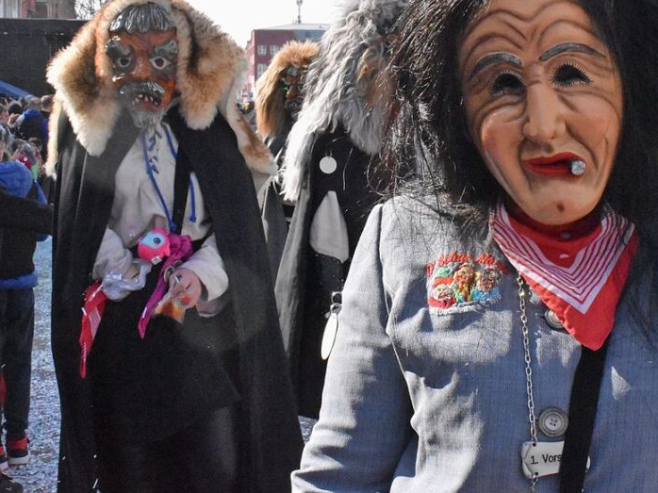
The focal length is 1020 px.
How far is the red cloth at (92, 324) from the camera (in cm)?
342.0
